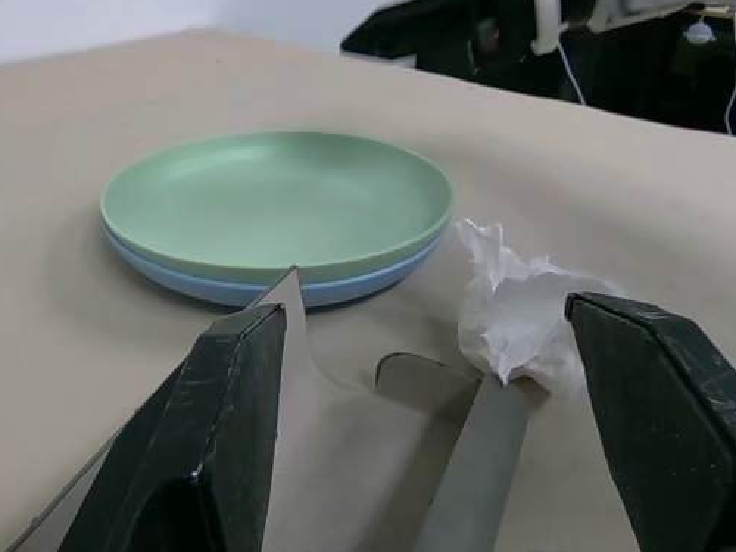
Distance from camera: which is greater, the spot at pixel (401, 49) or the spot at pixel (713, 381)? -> The spot at pixel (401, 49) is further away.
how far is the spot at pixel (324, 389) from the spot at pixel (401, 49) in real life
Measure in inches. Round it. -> My estimate is 8 inches.
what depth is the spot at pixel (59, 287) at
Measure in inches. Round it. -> Roughly 11 inches.
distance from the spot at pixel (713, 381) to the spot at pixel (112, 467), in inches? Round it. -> About 3 inches, straight-line.
